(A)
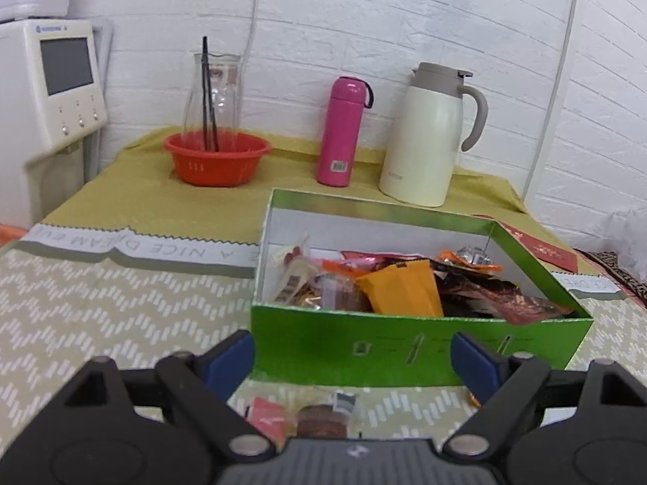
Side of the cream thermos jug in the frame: right.
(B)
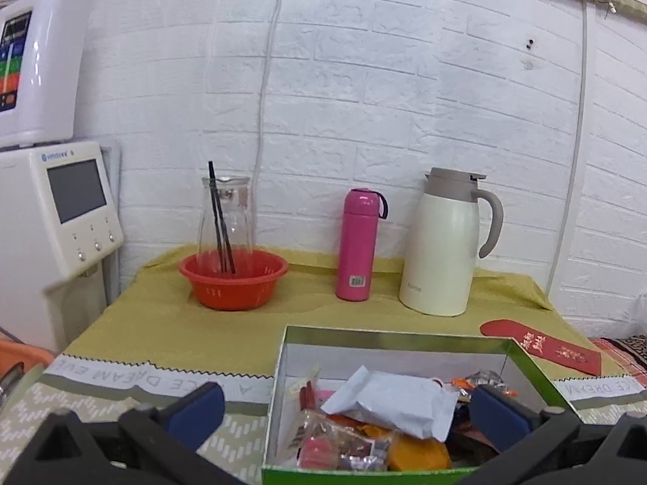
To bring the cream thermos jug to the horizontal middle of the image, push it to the left.
